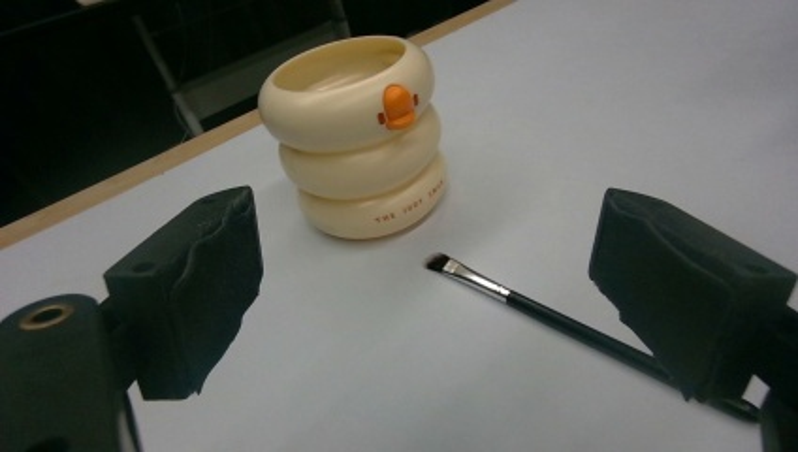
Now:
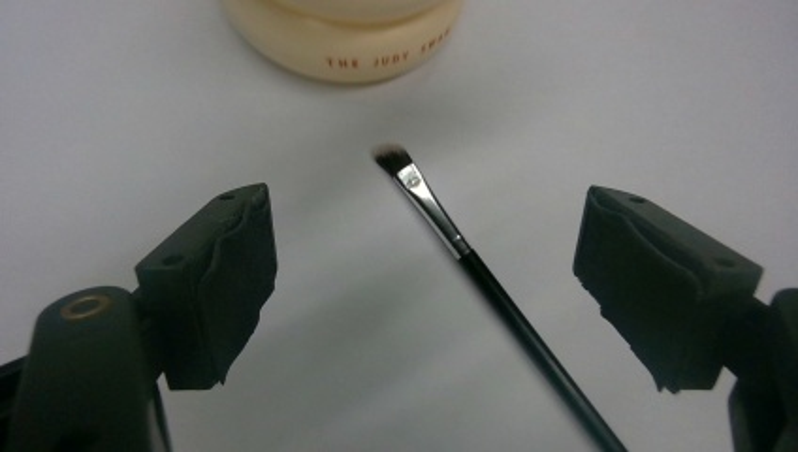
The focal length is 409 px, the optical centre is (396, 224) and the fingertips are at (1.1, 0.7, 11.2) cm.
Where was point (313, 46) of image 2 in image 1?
[364, 215]
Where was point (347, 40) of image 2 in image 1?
[384, 203]
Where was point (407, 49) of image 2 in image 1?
[420, 196]
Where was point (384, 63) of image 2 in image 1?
[410, 209]
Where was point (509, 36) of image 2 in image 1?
[487, 175]
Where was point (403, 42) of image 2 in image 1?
[417, 192]
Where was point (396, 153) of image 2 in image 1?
[438, 257]
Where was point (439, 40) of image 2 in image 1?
[439, 187]
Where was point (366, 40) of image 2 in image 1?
[393, 199]
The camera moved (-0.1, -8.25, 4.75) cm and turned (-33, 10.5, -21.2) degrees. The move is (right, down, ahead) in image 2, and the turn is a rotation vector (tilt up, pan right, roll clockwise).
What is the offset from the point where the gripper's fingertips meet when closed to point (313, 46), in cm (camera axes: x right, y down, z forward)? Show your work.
In image 1: (364, 215)
Lens distortion: small
Without the rotation = (364, 215) rotated by (33, -10.5, 21.2) degrees = (329, -86)
Shift in y = -86 - 46 = -132 px
Pixels from centre = -86 - 224 = -310 px
Depth = (focal length * move down - pixels from centre * move ahead) / shift = (409 * (-8.25) - (-310) * 4.75) / (-132) = (-3374.25 - (-1472.5)) / (-132) = -1901.75 / (-132) = 14.4 cm
Right of the camera = (x - centre x) * depth / focal length = (313 - 396) * 14.4 / 409 = -2.9 cm
Down from the camera = (y - centre y) * depth / focal length = (46 - 224) * 14.4 / 409 = -6.3 cm
Offset = (right, down, depth) - fingertips = (-2.9, -6.3, 14.4) - (1.1, 0.7, 11.2) = (-4.0, -7.0, 3.2) cm
Would the fingertips close on that exact spot? no
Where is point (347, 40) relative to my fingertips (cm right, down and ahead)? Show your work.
In image 1: (384, 203)
Lens distortion: small
Without the rotation = (384, 203) rotated by (33, -10.5, 21.2) degrees = (358, -91)
Shift in y = -91 - 40 = -131 px
Pixels from centre = -91 - 224 = -315 px
Depth = (focal length * move down - pixels from centre * move ahead) / shift = (409 * (-8.25) - (-315) * 4.75) / (-131) = (-3374.25 - (-1496.25)) / (-131) = -1878 / (-131) = 14.3 cm
Right of the camera = (x - centre x) * depth / focal length = (347 - 396) * 14.3 / 409 = -1.7 cm
Down from the camera = (y - centre y) * depth / focal length = (40 - 224) * 14.3 / 409 = -6.4 cm
Offset = (right, down, depth) - fingertips = (-1.7, -6.4, 14.3) - (1.1, 0.7, 11.2) = (-2.8, -7.1, 3.1) cm
Would the fingertips close on that exact spot? no
